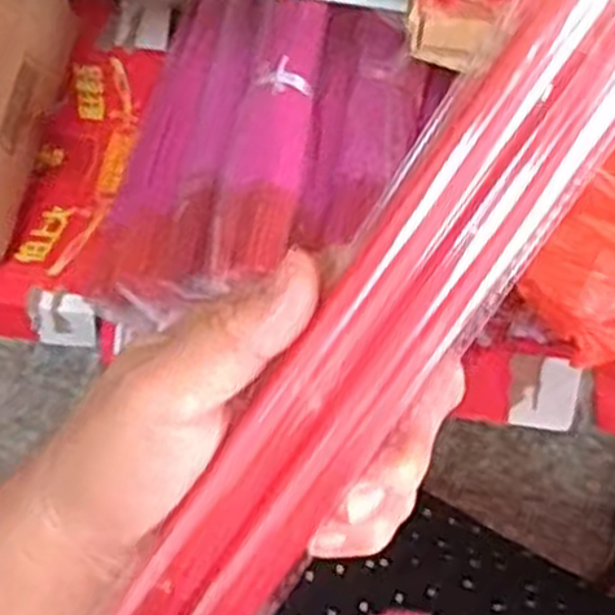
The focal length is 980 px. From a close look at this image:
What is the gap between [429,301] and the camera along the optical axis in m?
0.252

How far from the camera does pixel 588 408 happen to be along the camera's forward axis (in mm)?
993

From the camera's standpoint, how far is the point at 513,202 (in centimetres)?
24.5

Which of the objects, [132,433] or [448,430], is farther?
[448,430]

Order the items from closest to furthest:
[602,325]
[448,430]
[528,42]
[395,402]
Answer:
[528,42] < [395,402] < [602,325] < [448,430]

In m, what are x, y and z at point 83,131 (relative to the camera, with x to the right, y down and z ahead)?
(-0.261, -0.207, 1.189)

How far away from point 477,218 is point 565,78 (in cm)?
4.1

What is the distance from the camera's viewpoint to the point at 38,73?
1158 millimetres

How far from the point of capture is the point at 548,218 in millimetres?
247

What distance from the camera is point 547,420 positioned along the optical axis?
0.998 meters

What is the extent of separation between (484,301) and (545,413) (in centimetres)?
77.7

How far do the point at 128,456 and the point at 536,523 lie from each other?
3.143 feet

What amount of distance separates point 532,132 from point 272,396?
0.096 metres

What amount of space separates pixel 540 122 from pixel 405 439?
0.306 ft

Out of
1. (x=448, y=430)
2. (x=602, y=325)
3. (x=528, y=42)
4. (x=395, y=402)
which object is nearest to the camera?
(x=528, y=42)

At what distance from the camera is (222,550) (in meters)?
0.275

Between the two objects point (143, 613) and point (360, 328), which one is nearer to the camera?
point (360, 328)

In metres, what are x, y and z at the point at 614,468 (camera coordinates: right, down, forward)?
(0.359, 0.188, 1.122)

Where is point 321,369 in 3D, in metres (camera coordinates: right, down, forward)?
(0.004, 0.016, 0.258)

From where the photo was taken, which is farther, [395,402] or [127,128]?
[127,128]

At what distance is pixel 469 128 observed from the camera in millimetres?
241

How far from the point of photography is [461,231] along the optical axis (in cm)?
24.8

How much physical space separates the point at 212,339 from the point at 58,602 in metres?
0.092
